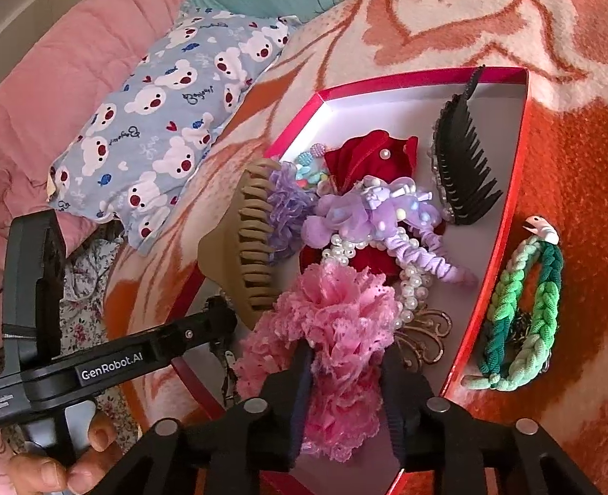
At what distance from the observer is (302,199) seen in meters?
0.209

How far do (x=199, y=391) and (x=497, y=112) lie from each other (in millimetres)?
281

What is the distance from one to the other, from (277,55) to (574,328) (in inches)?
25.70

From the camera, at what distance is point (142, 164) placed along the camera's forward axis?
433mm

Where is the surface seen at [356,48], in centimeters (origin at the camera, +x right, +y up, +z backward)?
(6.4, 28.1, -35.2)

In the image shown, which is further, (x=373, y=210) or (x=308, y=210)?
(x=308, y=210)

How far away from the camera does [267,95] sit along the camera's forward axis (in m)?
0.473

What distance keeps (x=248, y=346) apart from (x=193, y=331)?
1.94 inches

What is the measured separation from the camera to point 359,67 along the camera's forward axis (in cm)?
32.6

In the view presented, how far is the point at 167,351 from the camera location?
0.136 m

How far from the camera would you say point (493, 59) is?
0.200m

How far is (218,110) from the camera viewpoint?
49.5cm

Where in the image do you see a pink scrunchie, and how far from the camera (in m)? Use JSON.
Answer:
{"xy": [337, 326], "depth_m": 0.106}

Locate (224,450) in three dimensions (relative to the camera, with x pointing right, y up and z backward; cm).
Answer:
(-2.1, -4.8, -5.9)

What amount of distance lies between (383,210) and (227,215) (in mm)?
123

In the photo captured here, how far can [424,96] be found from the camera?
219 millimetres

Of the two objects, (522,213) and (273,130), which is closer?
(522,213)

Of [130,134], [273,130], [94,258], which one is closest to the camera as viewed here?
[273,130]
